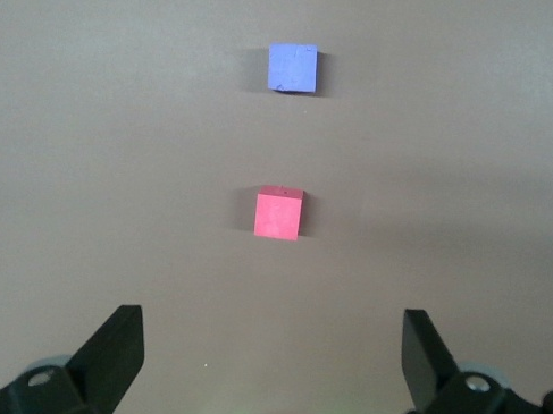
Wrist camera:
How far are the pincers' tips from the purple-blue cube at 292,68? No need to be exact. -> About 445 millimeters
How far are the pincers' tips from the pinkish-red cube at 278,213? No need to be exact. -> About 436 millimeters
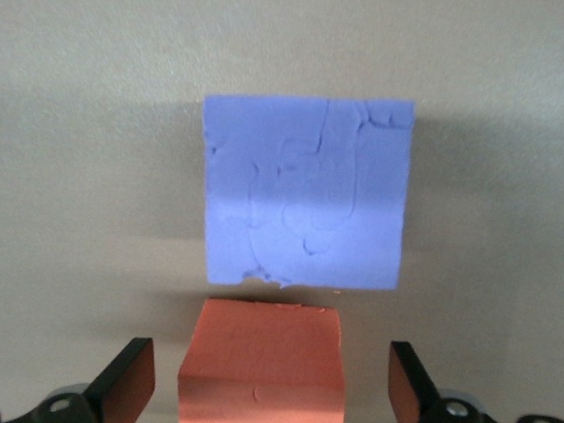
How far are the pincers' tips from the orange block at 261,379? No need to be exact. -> About 27 millimeters
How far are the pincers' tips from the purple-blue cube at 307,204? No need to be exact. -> About 79 millimeters
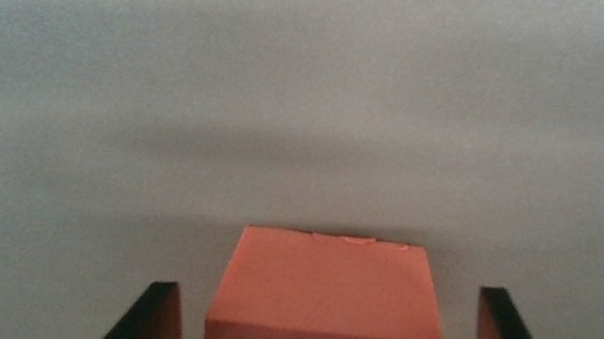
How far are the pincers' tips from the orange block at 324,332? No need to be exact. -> About 24 millimeters
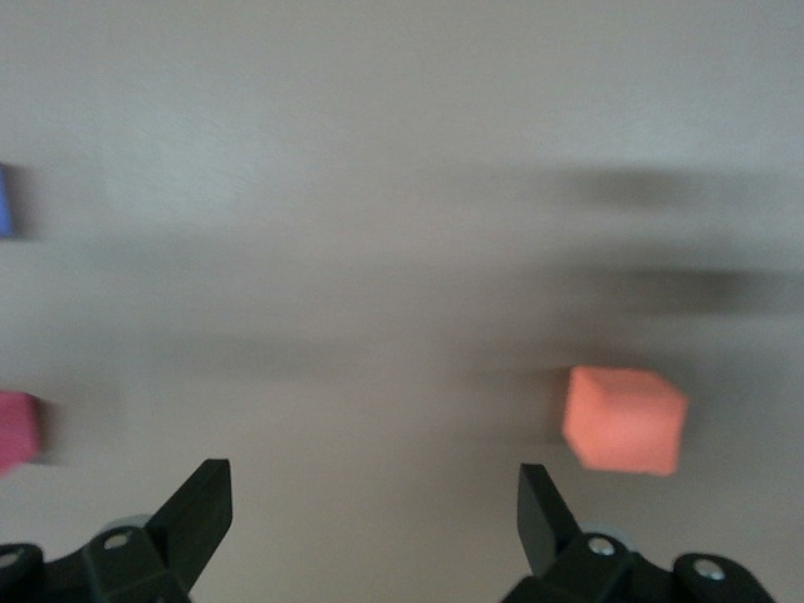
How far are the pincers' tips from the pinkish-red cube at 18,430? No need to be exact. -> About 421 millimeters
